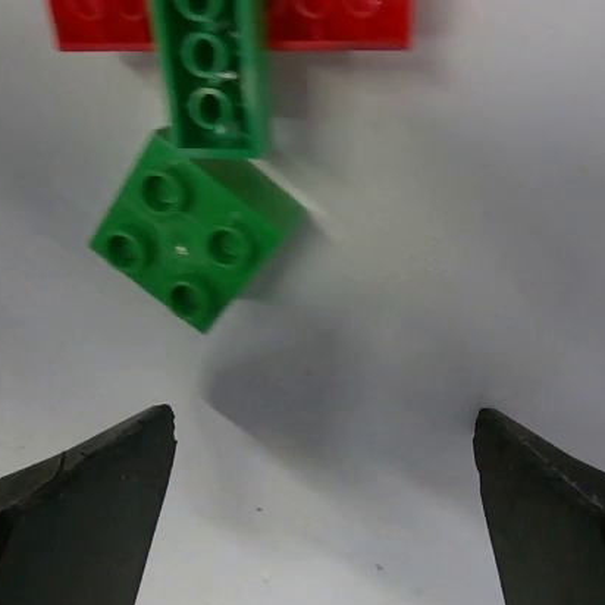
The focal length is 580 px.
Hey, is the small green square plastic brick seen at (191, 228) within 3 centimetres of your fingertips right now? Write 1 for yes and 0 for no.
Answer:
0
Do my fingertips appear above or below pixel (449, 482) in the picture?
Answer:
above
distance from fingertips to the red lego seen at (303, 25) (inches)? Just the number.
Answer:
3.6
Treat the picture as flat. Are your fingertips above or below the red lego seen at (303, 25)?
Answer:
below
